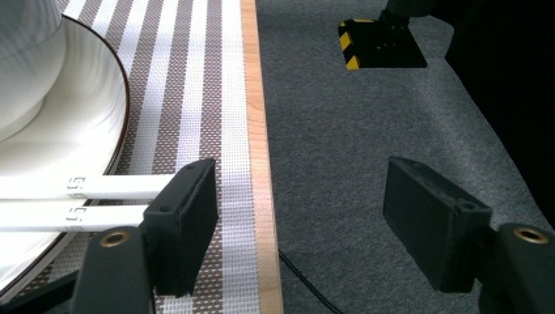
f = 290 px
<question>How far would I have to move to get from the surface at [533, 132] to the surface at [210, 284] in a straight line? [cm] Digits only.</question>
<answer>119.0</answer>
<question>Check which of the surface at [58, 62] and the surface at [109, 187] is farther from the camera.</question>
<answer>surface at [58, 62]</answer>
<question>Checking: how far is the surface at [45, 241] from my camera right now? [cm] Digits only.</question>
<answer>11.1</answer>
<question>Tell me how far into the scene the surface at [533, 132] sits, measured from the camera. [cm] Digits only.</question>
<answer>92.3</answer>
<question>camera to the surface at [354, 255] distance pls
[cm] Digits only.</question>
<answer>77.1</answer>
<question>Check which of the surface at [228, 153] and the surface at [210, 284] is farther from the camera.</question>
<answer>surface at [228, 153]</answer>
